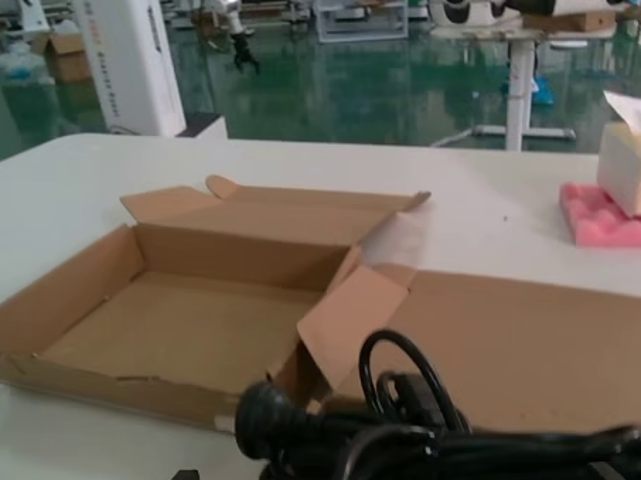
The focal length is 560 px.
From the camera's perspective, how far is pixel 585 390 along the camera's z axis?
32.5 centimetres

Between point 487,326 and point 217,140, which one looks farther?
point 217,140

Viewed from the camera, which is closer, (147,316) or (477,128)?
(147,316)

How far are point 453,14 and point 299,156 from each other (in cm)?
127.6

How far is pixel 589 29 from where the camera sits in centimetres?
160.6

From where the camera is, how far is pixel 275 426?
26.1 cm

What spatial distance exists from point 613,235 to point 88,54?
2342mm

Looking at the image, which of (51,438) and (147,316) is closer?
(51,438)

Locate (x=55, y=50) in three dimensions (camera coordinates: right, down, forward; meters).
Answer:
(-2.337, -1.683, 5.170)

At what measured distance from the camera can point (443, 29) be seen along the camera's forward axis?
1886 millimetres

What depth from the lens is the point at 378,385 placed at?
1.001 ft

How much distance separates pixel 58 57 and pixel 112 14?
3374 mm

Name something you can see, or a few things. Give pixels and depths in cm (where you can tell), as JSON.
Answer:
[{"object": "cables", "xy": [487, 475]}, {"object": "black plug", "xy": [262, 416], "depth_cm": 26.1}]

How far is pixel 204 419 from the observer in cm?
37.6

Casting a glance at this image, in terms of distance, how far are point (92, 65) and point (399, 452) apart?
2.49 m

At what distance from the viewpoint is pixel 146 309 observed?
51.7cm

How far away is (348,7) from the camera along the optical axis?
19.059 ft

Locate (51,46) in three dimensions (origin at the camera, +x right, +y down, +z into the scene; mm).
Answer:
(-2421, -1754, 5274)
